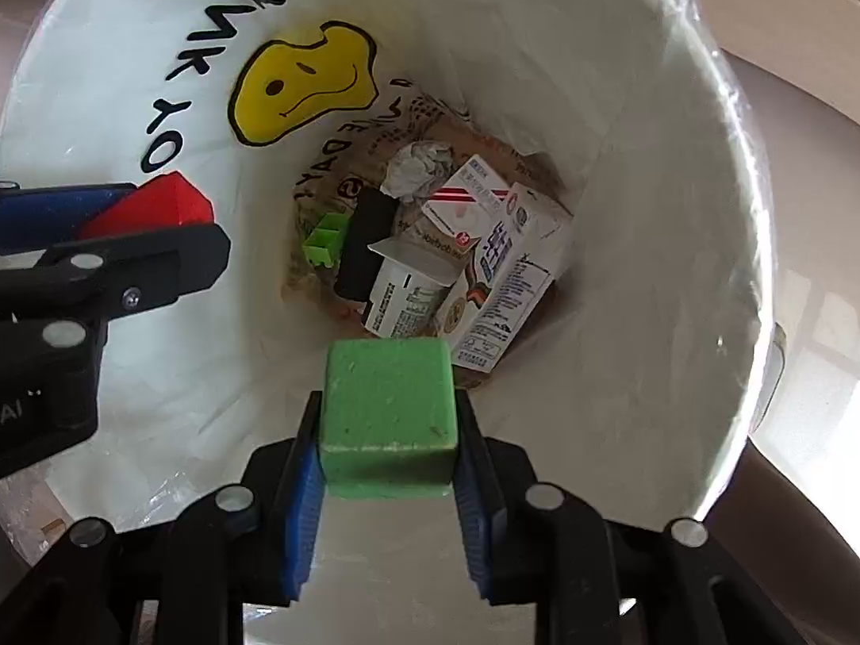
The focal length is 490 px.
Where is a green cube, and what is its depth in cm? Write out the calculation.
Pixel: (389, 416)
Endpoints: (321, 419), (456, 417)
Size in pixels = sqrt((456 - 321)^2 + (419 - 417)^2) = 135 px
Physical size: about 2.8 cm
Depth = focal length * physical size / size in pixels = 490 * 2.8 / 135 = 10.2 cm
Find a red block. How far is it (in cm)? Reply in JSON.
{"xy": [164, 201], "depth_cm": 12.1}
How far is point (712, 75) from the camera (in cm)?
6.7
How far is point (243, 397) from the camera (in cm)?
25.8
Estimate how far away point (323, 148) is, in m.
0.321
